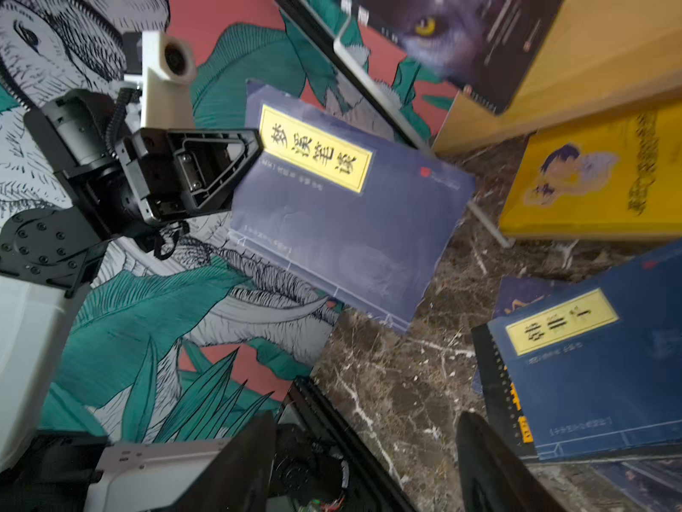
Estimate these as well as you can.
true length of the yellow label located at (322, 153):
93 mm
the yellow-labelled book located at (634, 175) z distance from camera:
314 mm
